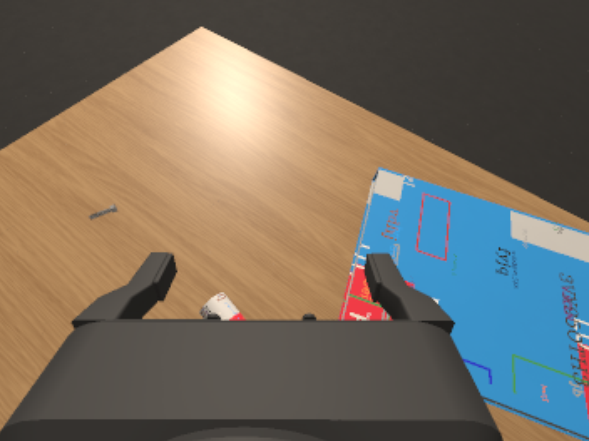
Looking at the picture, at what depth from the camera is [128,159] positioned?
0.28 m

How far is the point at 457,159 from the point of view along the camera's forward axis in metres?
0.31

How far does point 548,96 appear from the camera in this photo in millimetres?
1566

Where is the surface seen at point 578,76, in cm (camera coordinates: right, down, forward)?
(161.6, -82.8, 166.6)

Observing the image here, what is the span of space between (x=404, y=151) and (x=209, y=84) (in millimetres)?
230

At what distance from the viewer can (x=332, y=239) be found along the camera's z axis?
264 millimetres

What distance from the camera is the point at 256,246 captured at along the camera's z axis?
10.06 inches

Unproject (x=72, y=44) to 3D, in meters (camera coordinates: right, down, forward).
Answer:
(-1.152, -0.912, 1.457)

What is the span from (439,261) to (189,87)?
30.8cm

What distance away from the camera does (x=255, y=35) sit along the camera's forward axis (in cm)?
160.3

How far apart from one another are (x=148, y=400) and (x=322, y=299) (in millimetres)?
169

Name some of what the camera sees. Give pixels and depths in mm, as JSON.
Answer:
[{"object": "book", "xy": [536, 316], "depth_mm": 228}]

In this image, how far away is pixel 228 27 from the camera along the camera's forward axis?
1619 mm

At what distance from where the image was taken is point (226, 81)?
13.32 inches

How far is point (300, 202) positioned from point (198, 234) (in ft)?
0.30
